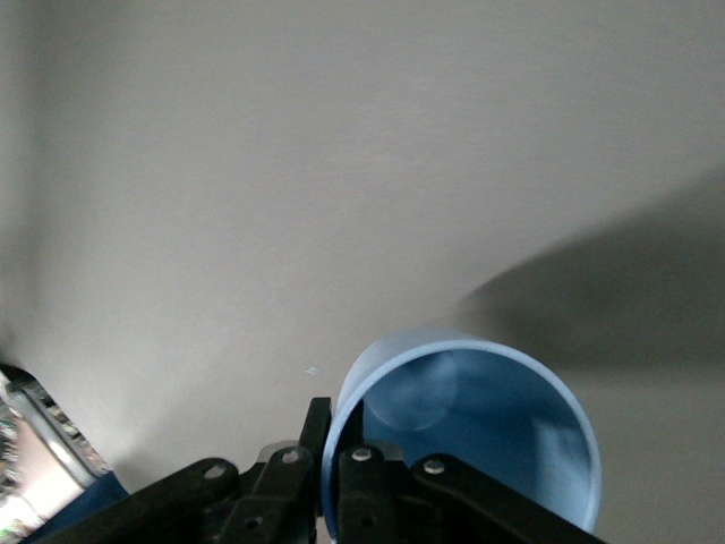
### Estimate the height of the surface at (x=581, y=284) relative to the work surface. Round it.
0.00 m.

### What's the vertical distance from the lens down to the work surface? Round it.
0.20 m.

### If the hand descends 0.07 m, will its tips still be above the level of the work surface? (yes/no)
Yes.

